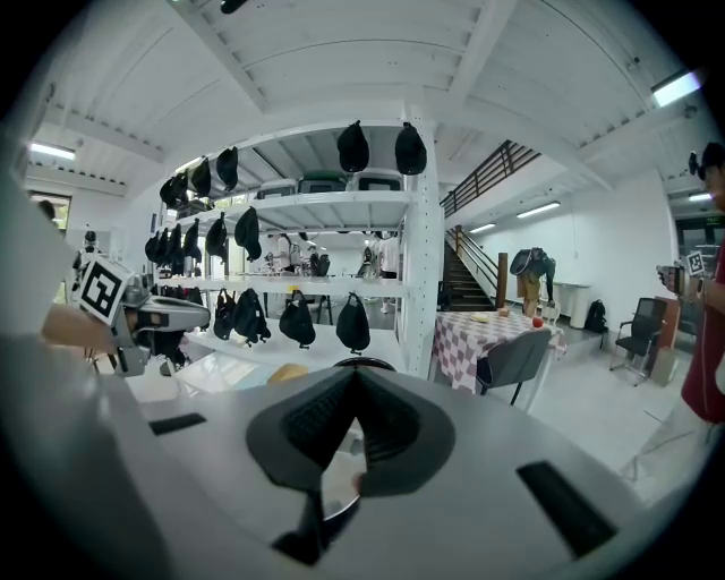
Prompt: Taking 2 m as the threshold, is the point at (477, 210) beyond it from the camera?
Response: yes

